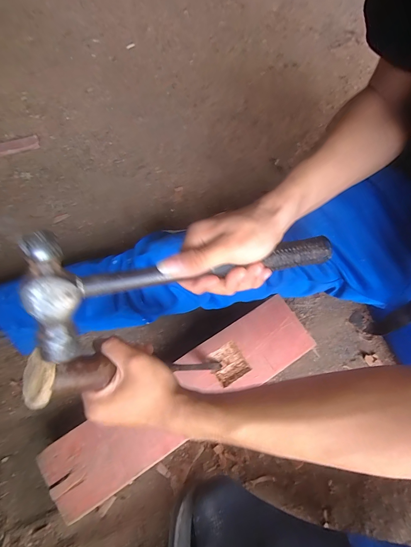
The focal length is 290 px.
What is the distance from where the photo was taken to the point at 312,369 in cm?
47.2

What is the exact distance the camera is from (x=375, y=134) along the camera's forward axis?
319 mm

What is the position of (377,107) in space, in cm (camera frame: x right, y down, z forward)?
(18.5, -17.9, 31.3)

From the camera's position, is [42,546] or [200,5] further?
[200,5]

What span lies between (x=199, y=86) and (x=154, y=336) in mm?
690

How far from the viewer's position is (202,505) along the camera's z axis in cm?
34.4

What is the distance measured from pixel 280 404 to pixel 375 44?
0.368 metres

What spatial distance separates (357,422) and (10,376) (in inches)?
20.42

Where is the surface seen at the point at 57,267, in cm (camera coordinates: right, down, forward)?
(-10.5, -0.4, 20.2)

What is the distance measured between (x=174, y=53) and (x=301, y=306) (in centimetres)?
79.7

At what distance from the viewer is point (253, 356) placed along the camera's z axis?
0.431 m

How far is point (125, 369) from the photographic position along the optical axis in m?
0.268

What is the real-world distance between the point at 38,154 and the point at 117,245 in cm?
32.0

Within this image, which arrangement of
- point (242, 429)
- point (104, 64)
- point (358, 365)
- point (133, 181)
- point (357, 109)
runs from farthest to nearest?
1. point (104, 64)
2. point (133, 181)
3. point (358, 365)
4. point (357, 109)
5. point (242, 429)

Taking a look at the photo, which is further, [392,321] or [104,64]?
[104,64]

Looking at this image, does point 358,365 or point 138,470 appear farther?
point 358,365

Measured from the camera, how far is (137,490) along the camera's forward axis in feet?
1.360

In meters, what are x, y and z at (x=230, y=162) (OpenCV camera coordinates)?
(0.057, -0.256, 0.662)

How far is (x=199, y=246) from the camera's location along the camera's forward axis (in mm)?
256

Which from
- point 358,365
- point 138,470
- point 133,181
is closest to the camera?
point 138,470

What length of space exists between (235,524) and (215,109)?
0.830 metres

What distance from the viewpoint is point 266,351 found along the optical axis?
17.05 inches

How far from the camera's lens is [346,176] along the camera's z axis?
12.60 inches
